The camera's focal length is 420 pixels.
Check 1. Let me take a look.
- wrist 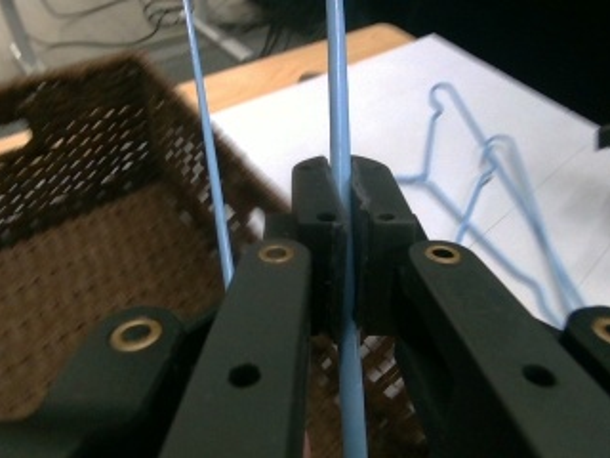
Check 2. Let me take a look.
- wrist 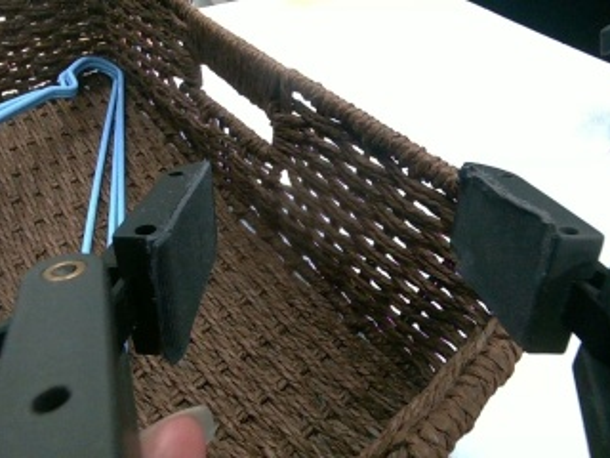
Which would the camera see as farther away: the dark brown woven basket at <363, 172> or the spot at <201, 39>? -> the spot at <201, 39>
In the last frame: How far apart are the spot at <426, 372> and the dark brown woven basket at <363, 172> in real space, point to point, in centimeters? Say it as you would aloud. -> eleven centimetres
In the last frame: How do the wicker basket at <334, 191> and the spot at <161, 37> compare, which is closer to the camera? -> the wicker basket at <334, 191>
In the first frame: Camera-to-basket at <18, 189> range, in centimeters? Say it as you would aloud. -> thirty-two centimetres
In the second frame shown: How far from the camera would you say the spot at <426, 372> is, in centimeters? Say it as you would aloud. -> twenty-one centimetres
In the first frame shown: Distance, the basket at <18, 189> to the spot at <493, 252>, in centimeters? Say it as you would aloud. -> forty-one centimetres
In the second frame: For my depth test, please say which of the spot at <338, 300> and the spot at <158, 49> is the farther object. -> the spot at <158, 49>
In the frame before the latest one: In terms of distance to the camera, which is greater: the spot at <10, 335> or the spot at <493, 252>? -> the spot at <493, 252>
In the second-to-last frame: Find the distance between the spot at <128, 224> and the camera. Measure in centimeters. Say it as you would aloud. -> thirty-five centimetres
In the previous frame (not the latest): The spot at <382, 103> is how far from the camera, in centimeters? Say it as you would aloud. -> fifty-three centimetres
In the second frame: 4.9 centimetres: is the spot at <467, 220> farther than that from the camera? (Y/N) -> Y
